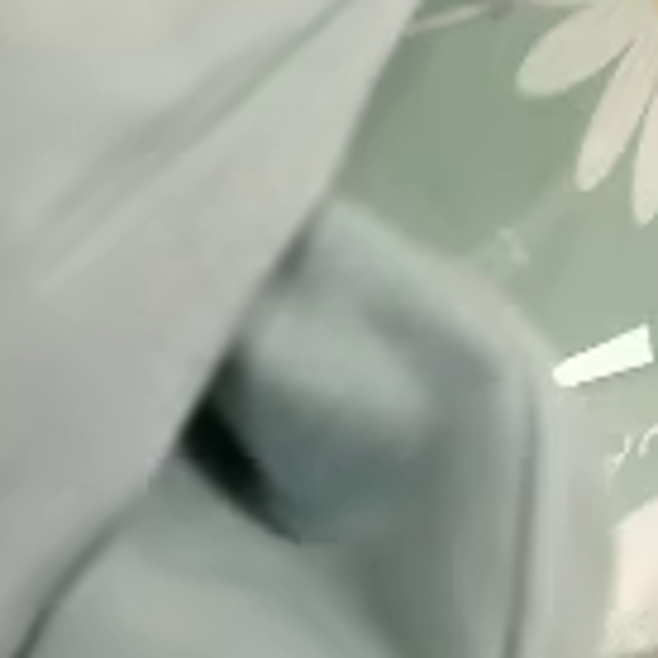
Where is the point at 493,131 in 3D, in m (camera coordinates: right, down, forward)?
(0.036, -0.043, 0.255)

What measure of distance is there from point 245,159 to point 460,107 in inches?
2.10

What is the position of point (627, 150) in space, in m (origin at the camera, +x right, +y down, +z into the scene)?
(0.071, -0.043, 0.277)

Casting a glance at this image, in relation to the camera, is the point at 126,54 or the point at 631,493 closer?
the point at 126,54

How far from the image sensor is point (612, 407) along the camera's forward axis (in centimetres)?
29.4

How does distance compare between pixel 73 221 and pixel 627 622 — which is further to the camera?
pixel 627 622

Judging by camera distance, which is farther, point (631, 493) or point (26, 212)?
point (631, 493)

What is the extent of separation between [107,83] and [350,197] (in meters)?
0.057

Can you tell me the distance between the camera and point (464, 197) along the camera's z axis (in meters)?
0.254

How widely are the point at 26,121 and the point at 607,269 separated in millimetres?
148

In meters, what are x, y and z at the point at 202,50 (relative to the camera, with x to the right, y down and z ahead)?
(-0.023, -0.051, 0.215)

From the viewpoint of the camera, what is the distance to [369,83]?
0.235 m

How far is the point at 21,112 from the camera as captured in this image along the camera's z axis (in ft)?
0.653

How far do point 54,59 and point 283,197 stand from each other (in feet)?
0.170

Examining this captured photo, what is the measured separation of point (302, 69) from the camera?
22.6 centimetres

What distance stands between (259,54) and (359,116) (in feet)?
0.085

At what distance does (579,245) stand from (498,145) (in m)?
0.036

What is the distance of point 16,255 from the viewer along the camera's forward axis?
0.203 meters

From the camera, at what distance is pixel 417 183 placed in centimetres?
24.7

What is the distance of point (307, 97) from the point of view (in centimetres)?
22.8

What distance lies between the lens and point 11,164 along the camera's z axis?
0.200m
